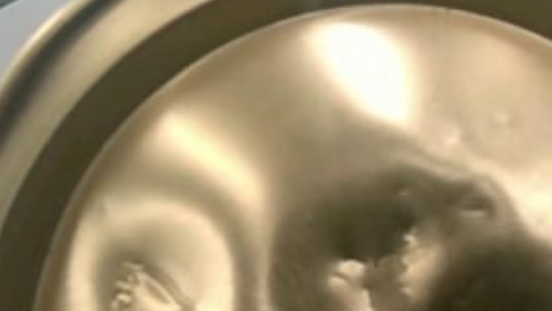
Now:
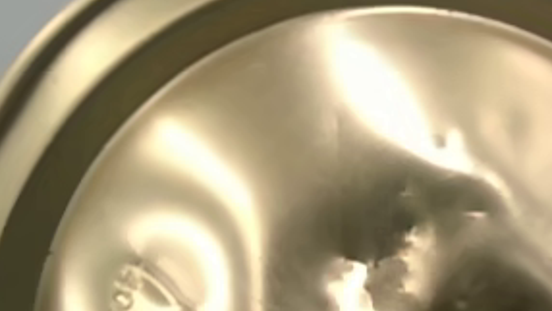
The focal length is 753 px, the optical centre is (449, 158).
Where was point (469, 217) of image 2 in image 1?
moved
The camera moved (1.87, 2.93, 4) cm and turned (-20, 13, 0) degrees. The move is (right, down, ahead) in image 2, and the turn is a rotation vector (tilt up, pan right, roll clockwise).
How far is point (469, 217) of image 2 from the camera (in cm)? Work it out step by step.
Match in image 1: it moved, so can't triangulate
Depth ~ 13.7 cm
